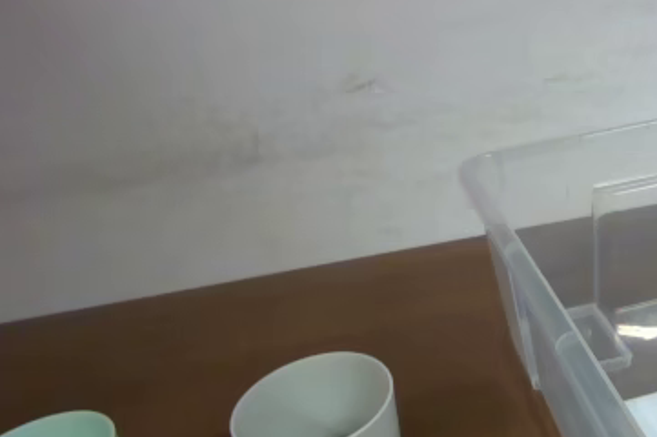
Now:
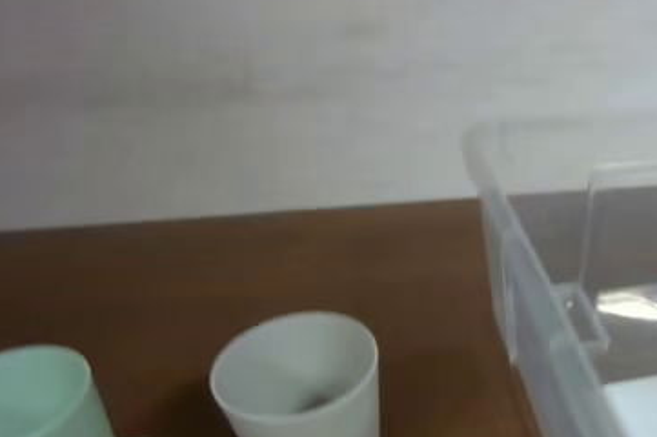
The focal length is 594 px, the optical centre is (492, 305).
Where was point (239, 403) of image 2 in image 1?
out of view
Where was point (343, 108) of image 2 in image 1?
[347, 162]
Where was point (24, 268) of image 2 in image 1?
[55, 347]
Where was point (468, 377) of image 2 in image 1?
[491, 406]
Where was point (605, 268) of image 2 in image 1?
[619, 286]
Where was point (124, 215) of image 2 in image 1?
[148, 288]
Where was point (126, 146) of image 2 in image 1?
[145, 221]
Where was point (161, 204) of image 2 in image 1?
[181, 274]
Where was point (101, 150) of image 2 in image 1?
[122, 227]
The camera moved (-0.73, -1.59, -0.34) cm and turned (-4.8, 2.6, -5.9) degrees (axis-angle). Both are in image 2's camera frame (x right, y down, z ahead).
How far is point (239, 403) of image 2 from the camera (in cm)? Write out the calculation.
Match in image 1: out of view, so can't triangulate
Depth ≈ 29.2 cm
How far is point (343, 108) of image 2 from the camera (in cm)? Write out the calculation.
Match in image 1: (347, 162)
Lens distortion: small
Without the rotation = (347, 162) rotated by (4.8, -2.6, 5.9) degrees = (333, 90)
Parallax in y = 90 − 108 = -18 px
Pixels from centre = 90 − 305 = -215 px
Depth = (focal length × move down − pixels from centre × move ahead) / parallax = (594 × (-1.59) − (-215) × (-0.34)) / (-18) = (-944.46 − 73.1) / (-18) = -1017.56 / (-18) = 56.5 cm
